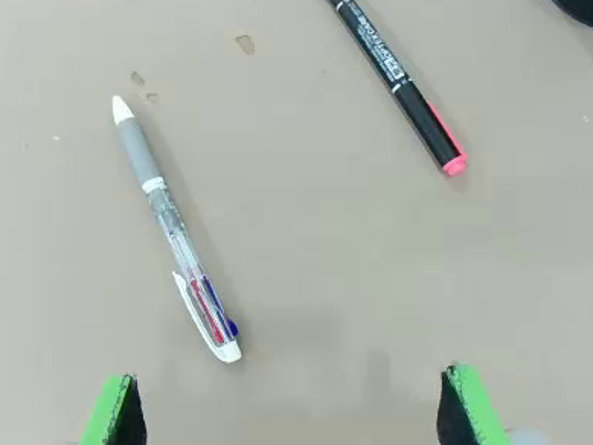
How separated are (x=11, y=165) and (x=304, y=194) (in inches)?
6.31

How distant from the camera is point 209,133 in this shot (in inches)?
10.36

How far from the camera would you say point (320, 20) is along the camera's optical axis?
0.265 meters

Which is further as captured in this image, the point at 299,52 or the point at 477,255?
the point at 299,52

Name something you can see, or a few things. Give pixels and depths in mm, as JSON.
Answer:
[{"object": "black marker", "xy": [384, 63], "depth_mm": 251}, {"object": "silvery-white pen", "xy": [173, 232], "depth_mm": 251}]

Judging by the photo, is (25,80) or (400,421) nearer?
(400,421)

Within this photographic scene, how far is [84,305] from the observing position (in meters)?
0.258

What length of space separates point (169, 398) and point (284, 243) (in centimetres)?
9.2

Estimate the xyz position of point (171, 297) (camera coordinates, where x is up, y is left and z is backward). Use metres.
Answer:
(-0.036, 0.059, -0.254)

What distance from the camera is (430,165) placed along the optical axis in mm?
250

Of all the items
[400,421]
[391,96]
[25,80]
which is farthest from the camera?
[25,80]

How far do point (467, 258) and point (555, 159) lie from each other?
6.6cm

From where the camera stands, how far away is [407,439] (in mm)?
234

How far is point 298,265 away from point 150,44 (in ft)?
0.454

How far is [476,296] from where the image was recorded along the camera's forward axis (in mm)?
240

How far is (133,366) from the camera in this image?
25.2cm

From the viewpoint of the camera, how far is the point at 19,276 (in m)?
0.264

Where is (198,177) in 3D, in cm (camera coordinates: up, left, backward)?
(2.2, 4.6, -26.1)
